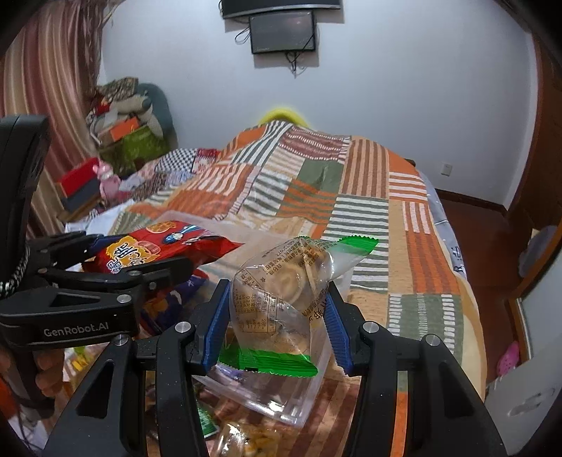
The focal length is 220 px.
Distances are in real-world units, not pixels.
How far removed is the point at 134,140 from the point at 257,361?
1.651m

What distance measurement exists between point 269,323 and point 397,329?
0.536 feet

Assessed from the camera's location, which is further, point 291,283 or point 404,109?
point 404,109

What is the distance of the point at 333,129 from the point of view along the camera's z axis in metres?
1.301

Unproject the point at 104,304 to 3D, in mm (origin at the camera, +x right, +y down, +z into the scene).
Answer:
(-72, 30, 67)

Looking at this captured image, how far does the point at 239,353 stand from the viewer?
0.097 m

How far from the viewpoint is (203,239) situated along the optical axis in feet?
0.511

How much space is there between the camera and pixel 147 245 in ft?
0.492

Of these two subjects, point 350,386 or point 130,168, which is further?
point 130,168

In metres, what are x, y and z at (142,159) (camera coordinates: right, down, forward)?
(-0.801, -0.447, 1.090)

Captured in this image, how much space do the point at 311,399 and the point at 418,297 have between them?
0.166 metres

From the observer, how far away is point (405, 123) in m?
1.118

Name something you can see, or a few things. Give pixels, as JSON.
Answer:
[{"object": "clear biscuit bag", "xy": [281, 292]}]

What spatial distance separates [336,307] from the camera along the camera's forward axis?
0.295ft

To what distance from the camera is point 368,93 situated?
1.066 metres

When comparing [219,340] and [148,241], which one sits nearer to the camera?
[219,340]

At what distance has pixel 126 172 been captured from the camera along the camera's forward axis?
4.108 ft

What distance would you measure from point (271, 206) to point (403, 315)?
354 mm
